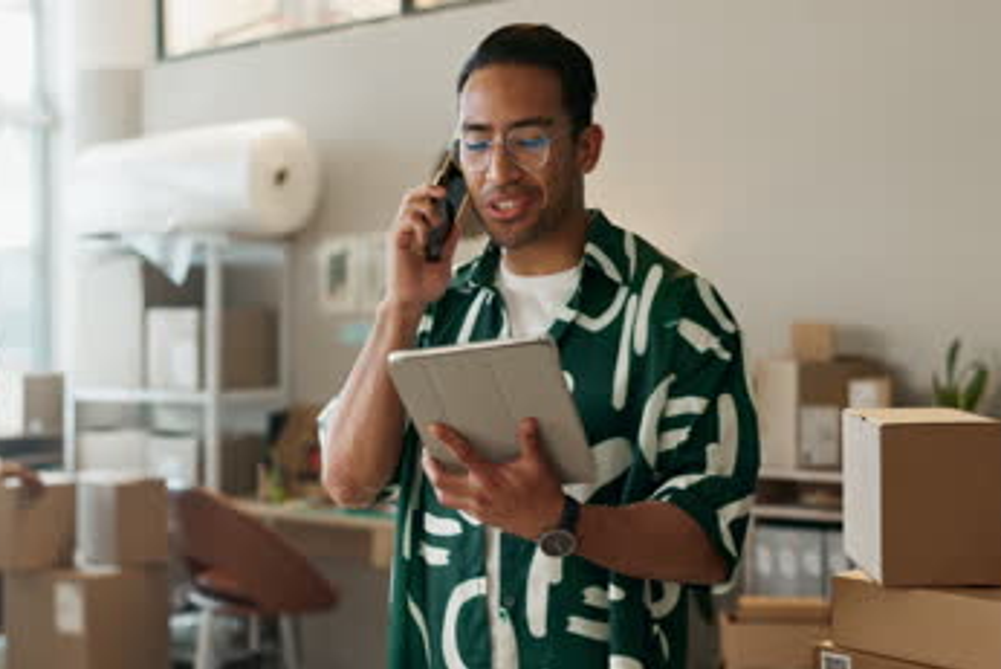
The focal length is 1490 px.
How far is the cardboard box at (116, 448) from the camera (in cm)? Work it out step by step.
Edges: (76, 449), (146, 451)
Actual size ~ 30.5 cm
Apparent size = sqrt((146 - 76)**2 + (451 - 449)**2) = 70 px
Depth = focal length * actual size / apparent size = 1490 * 30.5 / 70 = 649.2 cm
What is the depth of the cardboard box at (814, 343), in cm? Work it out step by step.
Edges: (790, 340), (838, 340)
Actual size ~ 14.5 cm
Apparent size = 838 - 790 = 48 px
Depth = focal length * actual size / apparent size = 1490 * 14.5 / 48 = 450.1 cm
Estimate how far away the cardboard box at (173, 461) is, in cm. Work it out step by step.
Edges: (145, 460), (201, 460)
Actual size ~ 23.0 cm
Apparent size = 201 - 145 = 56 px
Depth = focal length * actual size / apparent size = 1490 * 23.0 / 56 = 612.0 cm
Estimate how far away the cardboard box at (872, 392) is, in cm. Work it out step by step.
Edges: (847, 392), (892, 392)
Actual size ~ 13.2 cm
Apparent size = 892 - 847 = 45 px
Depth = focal length * actual size / apparent size = 1490 * 13.2 / 45 = 437.1 cm
